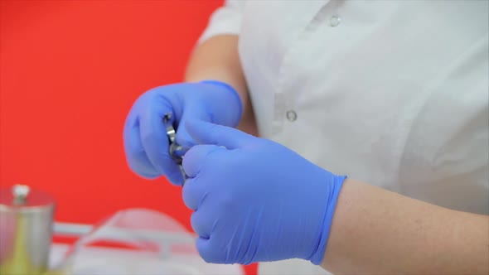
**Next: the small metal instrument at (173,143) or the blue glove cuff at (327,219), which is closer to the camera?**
the blue glove cuff

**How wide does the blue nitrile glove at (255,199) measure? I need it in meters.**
0.10 m

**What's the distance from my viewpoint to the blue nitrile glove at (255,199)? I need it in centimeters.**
63 cm

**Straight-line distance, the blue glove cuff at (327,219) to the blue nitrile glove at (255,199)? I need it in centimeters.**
6 cm

